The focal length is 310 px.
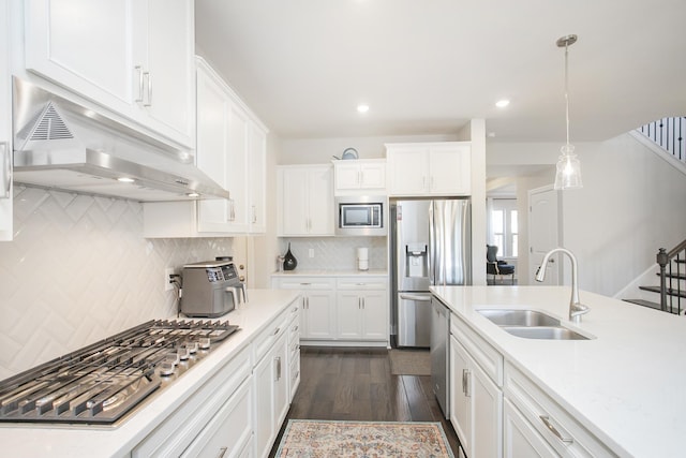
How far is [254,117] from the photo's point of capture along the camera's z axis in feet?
7.88

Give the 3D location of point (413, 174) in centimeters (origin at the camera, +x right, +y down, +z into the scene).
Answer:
(84, -65, 369)

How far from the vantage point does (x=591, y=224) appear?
4633mm

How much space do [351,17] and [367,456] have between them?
2.68 m

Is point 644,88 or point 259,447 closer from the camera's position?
point 259,447

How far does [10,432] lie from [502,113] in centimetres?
411

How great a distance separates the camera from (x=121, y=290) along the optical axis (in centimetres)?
153

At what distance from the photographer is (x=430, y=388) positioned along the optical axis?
106 inches

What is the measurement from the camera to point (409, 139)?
419 centimetres

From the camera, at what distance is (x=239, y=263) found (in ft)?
10.6

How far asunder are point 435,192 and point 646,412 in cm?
302

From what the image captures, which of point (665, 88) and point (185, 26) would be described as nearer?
point (185, 26)

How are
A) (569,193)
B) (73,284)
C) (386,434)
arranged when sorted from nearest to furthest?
(73,284) → (386,434) → (569,193)

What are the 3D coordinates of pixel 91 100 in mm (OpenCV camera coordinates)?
(-794, -406, 975)

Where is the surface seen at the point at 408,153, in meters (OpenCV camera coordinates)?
(0.79, -0.90, 3.70)

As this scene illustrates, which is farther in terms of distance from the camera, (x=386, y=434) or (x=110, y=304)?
(x=386, y=434)

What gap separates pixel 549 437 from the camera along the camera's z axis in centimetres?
95

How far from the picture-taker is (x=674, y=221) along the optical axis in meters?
4.62

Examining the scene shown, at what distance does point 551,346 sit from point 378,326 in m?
2.54

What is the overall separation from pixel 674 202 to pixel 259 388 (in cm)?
627

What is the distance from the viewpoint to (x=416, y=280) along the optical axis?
360 centimetres

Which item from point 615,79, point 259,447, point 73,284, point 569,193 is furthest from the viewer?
point 569,193

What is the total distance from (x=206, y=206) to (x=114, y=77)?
0.76m
